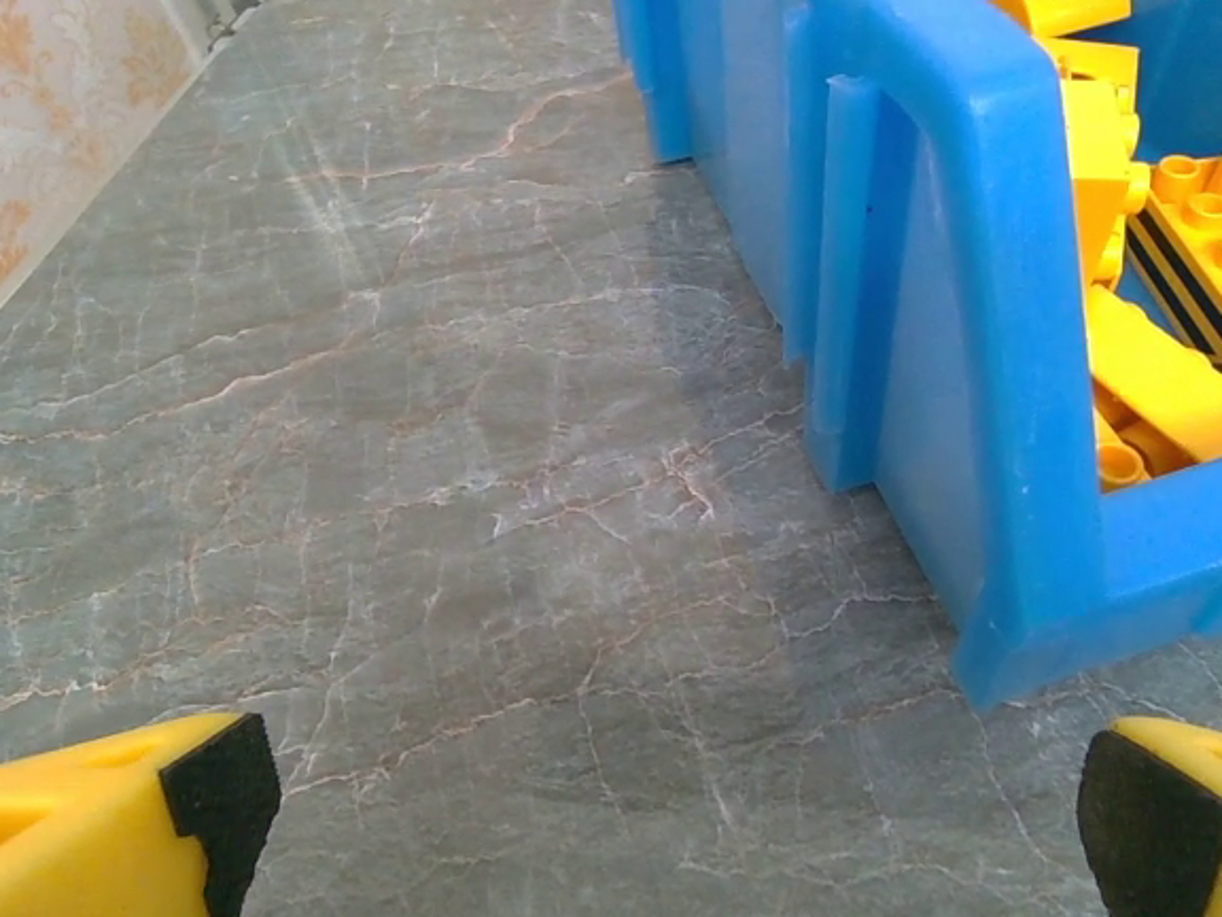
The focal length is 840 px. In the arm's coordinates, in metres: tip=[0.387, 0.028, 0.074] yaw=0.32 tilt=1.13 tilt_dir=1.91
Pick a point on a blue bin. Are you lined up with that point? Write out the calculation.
Blue bin: at (864, 115)
Where the gripper would land if lowered straight down: (703, 883)
Error right in the image: about 0.027 m
Error up in the image: about 0.069 m
Image right, in the arm's axes = (cos(yaw), sin(yaw)) = (cos(0.32), sin(0.32)) = (0.949, 0.315)
Image up, in the arm's axes = (-sin(yaw), cos(yaw)) = (-0.315, 0.949)
Move = error right * image right + error up * image up = 0.027 * (0.949, 0.315) + 0.069 * (-0.315, 0.949) = (0.004, 0.074) m
Target = tip + move = (0.387, 0.028) + (0.004, 0.074) = (0.391, 0.102) m
Length of the move = sqrt(0.004^2 + 0.074^2) = 0.074 m
Lined up (within 0.02 m)? 0.074 >= 0.02, so no
